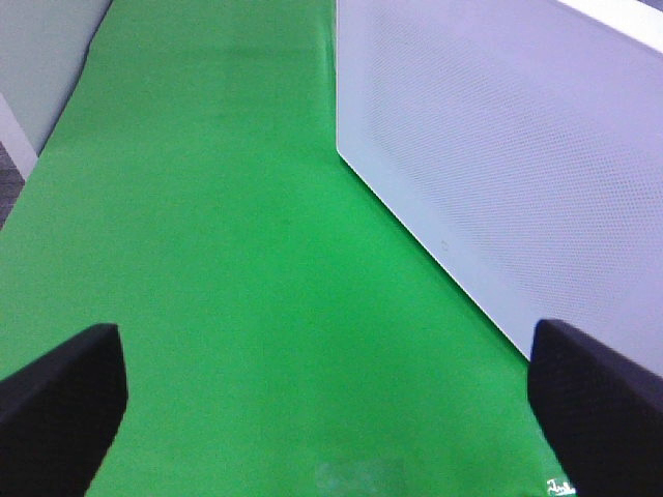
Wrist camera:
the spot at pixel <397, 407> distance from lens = 14 in
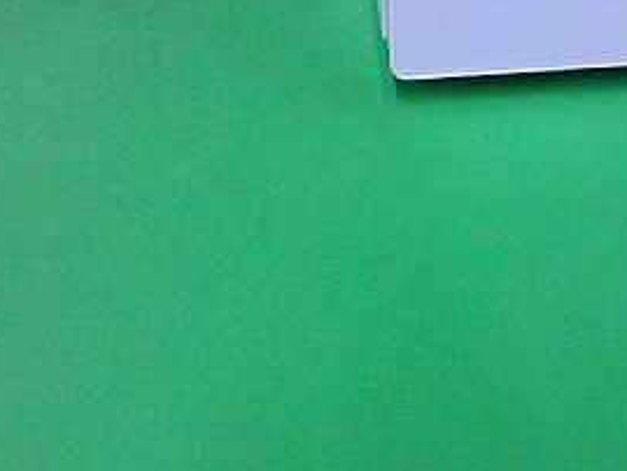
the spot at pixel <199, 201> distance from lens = 19 in
